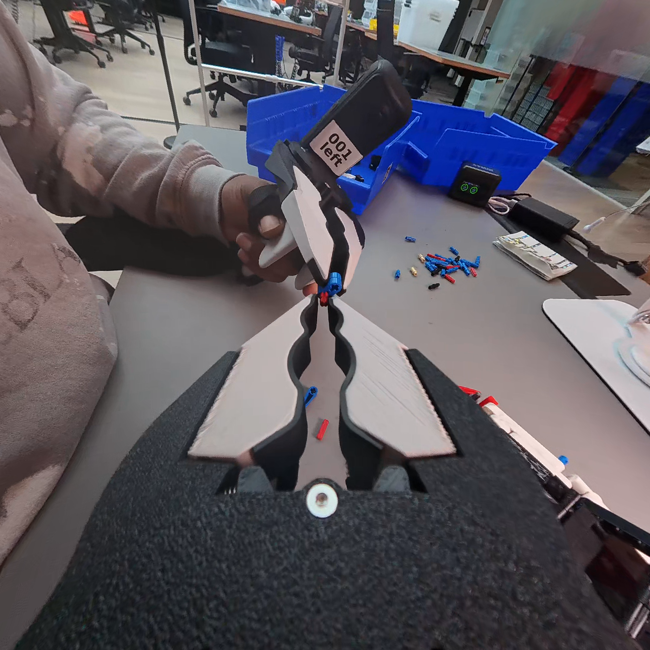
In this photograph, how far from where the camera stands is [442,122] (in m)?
0.66

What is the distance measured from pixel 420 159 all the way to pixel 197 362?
562 mm

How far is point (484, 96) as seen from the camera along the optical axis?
4793mm

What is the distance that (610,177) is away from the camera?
3668mm

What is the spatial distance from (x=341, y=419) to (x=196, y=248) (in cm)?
29.7

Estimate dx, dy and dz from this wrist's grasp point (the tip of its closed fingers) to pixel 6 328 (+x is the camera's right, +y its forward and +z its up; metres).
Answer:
(-0.180, 0.002, -0.016)

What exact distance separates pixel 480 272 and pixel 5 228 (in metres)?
0.47

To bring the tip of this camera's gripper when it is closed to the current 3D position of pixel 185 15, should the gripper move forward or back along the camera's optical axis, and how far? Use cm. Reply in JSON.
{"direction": "forward", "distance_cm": 190.5}

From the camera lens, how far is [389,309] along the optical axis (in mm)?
308

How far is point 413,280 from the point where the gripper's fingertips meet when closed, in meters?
0.23

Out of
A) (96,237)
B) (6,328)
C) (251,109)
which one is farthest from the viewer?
(251,109)

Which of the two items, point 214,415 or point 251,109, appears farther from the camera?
point 251,109

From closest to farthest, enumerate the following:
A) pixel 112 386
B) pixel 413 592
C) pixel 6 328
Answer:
pixel 413 592 → pixel 6 328 → pixel 112 386

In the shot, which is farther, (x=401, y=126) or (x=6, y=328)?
(x=401, y=126)

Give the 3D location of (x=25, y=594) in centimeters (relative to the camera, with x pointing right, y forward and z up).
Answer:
(-14.5, 13.2, -13.1)

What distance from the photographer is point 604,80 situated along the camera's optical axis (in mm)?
3301

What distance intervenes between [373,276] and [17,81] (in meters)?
0.36

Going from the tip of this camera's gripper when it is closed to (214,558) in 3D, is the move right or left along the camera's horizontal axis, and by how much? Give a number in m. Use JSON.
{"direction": "left", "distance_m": 0.018}

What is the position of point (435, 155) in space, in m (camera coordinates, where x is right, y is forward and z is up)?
(0.210, 0.518, 0.322)

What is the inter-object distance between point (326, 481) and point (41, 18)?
6.15 m

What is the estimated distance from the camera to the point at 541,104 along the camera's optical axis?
3979mm

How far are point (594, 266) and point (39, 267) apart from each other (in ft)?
2.31

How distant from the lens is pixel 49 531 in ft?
0.48

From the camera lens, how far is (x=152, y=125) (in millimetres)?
2315

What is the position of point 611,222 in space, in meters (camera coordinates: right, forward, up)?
(2.786, 2.651, 0.992)

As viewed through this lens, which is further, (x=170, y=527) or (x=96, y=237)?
(x=96, y=237)

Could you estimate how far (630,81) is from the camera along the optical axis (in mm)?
3084
